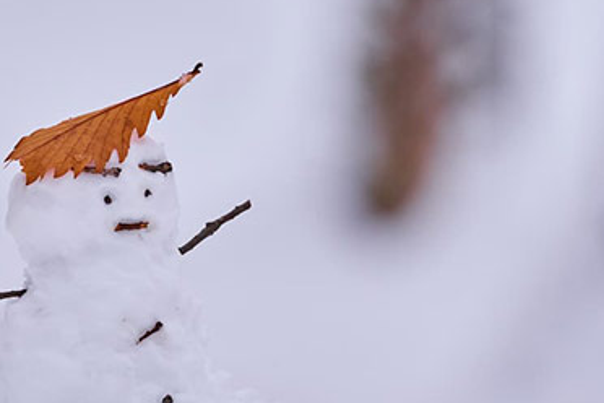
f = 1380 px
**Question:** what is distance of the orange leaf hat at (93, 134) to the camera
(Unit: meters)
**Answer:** approximately 0.626 m

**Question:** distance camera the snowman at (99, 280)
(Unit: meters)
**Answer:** approximately 0.627 m

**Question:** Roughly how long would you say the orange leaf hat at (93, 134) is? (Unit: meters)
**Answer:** approximately 0.100 m

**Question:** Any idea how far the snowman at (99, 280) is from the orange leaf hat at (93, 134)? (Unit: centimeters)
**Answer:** approximately 6.7 cm

